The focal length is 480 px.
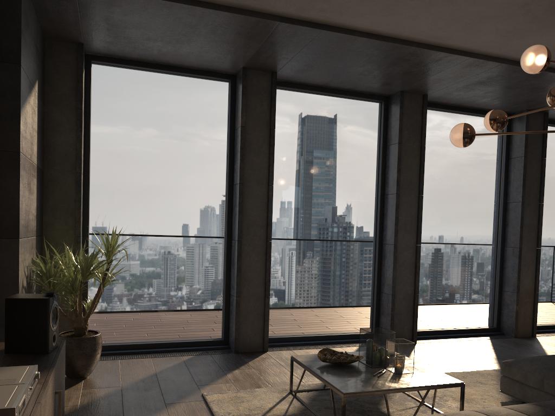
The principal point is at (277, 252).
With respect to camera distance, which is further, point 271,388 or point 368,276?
point 368,276

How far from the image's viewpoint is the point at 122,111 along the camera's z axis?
4887 mm

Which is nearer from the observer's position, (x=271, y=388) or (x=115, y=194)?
(x=271, y=388)

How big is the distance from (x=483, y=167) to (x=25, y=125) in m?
5.45

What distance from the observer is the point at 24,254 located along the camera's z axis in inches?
140

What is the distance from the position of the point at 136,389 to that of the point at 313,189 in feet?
9.78

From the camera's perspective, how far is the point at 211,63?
192 inches

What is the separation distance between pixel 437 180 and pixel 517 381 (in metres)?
3.13

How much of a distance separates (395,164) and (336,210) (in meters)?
0.87

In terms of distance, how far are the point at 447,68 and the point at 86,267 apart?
3.92 meters

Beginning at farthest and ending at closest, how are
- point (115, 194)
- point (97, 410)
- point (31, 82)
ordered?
point (115, 194) → point (31, 82) → point (97, 410)

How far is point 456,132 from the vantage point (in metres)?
3.69

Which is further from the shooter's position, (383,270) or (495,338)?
(495,338)

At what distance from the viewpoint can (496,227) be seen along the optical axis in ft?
21.5

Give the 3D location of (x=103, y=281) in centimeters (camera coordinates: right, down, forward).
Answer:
(-149, 26, 409)

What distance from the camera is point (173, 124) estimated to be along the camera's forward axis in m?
5.06

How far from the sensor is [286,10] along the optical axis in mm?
3765

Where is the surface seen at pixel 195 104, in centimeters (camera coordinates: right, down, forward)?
(-87, -158, 513)

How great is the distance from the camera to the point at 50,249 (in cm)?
449

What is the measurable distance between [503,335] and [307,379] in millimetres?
3593

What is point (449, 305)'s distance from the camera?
20.8 feet

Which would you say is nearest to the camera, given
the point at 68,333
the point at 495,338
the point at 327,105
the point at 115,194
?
the point at 68,333

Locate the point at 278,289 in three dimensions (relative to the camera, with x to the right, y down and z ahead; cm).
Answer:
(2, 44, 554)
